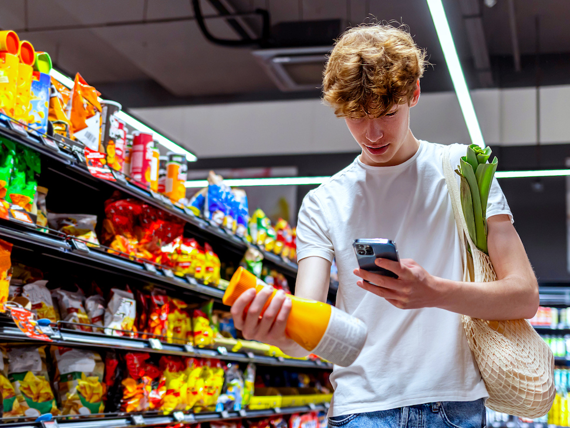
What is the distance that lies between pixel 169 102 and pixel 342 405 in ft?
29.6

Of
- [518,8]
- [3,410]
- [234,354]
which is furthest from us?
[518,8]

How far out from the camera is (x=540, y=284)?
30.2 feet

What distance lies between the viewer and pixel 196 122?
9.99 metres

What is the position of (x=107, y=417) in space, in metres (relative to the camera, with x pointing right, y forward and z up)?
(-0.83, 3.18, -0.95)

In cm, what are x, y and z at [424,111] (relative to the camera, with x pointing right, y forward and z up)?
(194, 927, 143)

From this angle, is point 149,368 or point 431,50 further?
point 431,50

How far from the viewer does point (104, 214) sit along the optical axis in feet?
11.6

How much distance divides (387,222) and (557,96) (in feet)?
26.9

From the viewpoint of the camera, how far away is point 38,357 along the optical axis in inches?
116

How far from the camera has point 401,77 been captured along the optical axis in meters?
1.37

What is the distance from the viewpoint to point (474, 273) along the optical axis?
1.43 m

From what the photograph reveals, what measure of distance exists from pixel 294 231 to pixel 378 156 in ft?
15.0

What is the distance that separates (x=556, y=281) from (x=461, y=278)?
8.15 m

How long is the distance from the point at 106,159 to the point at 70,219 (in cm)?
33

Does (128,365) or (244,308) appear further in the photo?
(128,365)

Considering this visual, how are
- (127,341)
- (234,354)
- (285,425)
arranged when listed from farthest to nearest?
(285,425), (234,354), (127,341)

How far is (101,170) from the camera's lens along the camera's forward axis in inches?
122

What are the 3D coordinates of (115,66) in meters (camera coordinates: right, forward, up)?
(-2.34, 9.52, 2.04)

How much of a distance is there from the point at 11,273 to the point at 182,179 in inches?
51.2

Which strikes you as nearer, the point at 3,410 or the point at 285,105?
the point at 3,410

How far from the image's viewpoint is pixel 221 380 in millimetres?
4229

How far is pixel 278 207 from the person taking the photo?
32.0ft
